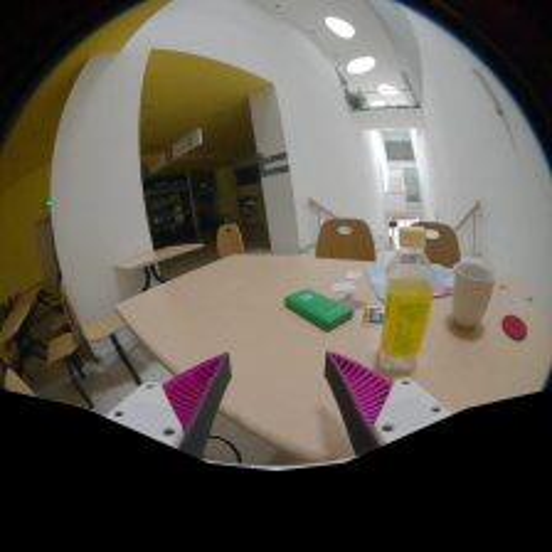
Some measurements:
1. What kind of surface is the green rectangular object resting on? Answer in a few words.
A light wood-coloured tabletop
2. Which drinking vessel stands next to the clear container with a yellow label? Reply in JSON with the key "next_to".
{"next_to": "white cup"}
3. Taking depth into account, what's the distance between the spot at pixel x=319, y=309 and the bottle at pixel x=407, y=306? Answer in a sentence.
That's roughly 0.6 ft.
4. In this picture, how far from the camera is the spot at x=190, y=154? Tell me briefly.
18.0 ft from the camera.
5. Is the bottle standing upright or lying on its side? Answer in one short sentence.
The bottle is standing upright.
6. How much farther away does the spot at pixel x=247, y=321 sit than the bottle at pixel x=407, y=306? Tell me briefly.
Just about 0.7 ft.
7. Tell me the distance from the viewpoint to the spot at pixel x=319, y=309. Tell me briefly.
Somewhere near 1.3 ft.
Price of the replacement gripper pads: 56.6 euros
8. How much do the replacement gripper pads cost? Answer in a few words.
56.6 euros
